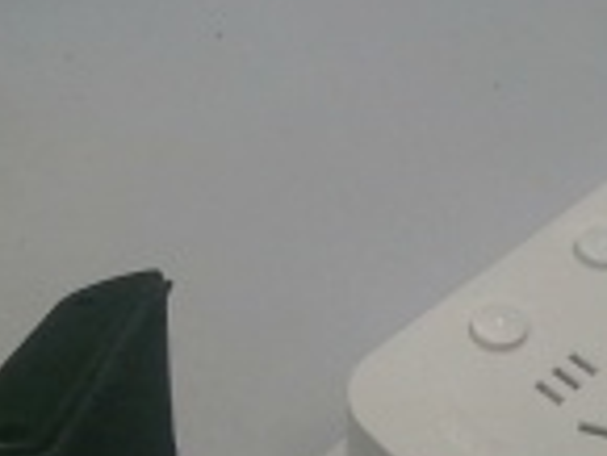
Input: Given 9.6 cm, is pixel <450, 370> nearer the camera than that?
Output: No
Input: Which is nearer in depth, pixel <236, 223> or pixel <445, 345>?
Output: Pixel <445, 345>
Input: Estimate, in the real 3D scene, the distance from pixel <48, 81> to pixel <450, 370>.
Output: 23.3 cm
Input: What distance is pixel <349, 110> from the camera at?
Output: 35.5 cm
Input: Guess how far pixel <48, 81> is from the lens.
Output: 38.0 cm
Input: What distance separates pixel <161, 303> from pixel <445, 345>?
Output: 14.1 cm
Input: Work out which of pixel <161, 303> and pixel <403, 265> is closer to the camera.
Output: Pixel <161, 303>
